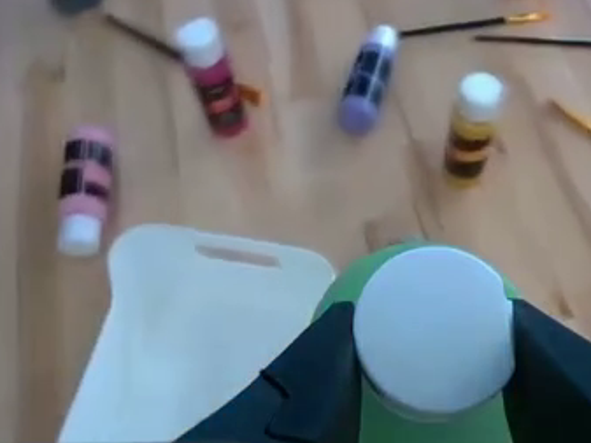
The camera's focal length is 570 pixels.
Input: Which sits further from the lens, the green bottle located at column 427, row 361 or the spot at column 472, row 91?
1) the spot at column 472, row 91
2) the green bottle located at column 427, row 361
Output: 1
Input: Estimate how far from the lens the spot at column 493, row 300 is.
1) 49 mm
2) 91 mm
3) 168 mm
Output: 2
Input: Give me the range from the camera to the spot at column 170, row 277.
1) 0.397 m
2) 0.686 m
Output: 1
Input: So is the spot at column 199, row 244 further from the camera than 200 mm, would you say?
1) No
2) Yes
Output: 2
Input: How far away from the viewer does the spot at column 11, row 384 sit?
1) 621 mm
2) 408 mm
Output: 2
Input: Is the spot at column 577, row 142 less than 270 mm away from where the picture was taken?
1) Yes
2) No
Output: 2
